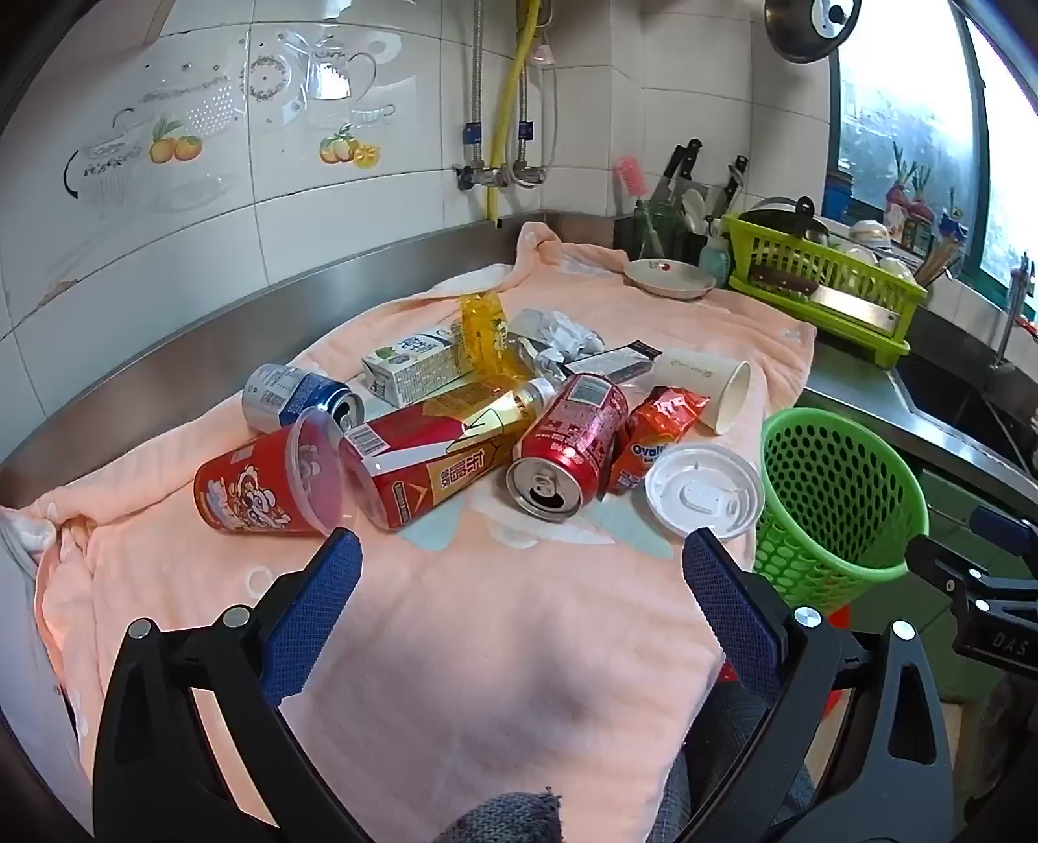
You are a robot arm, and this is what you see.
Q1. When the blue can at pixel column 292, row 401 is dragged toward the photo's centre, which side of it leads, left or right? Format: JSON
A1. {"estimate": "right"}

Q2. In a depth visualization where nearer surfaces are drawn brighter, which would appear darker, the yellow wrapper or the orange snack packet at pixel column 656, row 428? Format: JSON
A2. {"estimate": "the yellow wrapper"}

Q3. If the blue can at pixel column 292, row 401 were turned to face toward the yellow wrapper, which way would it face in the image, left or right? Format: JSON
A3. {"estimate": "right"}

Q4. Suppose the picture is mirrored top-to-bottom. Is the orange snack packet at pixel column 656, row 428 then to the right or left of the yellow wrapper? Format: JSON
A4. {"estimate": "right"}

